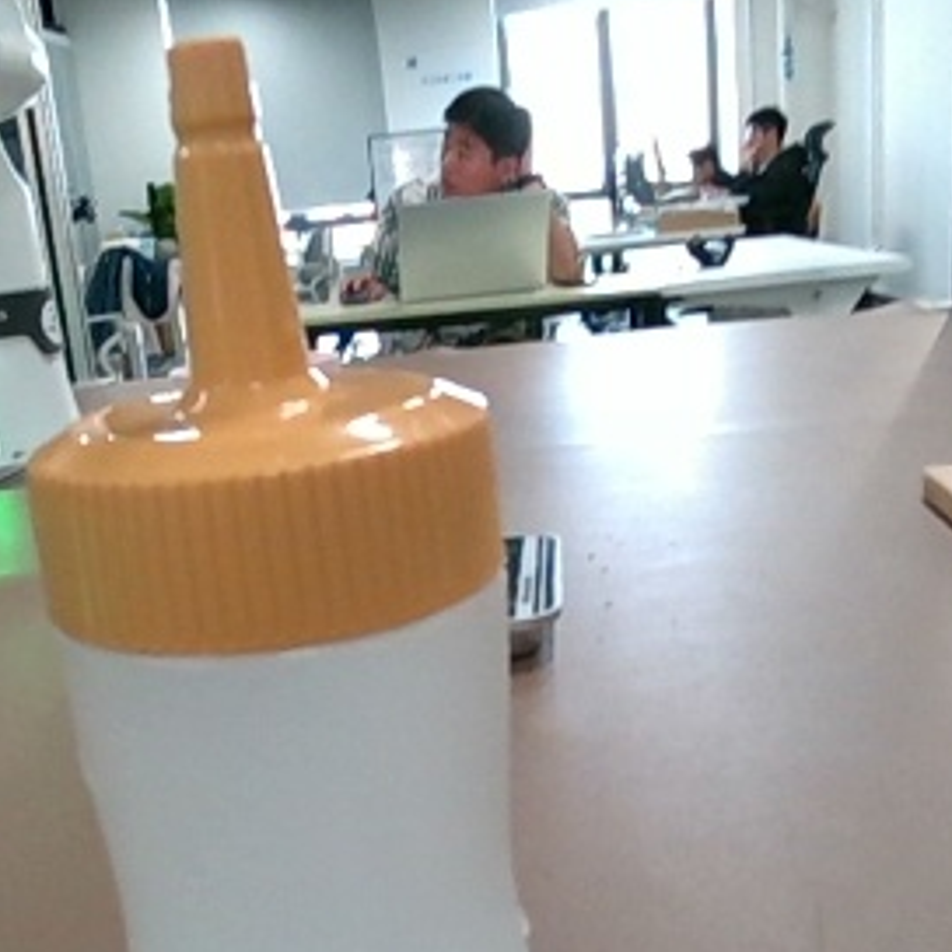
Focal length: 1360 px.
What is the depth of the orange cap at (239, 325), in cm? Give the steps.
Physical size: about 6.4 cm
Edges: (199, 39), (286, 649)
Apparent size = sqrt((286 - 199)^2 + (649 - 39)^2) = 616 px
Distance = focal length * physical size / apparent size = 1360 * 6.4 / 616 = 14.1 cm
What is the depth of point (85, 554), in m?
0.138
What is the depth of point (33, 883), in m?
0.399
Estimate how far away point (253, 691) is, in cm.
13.6
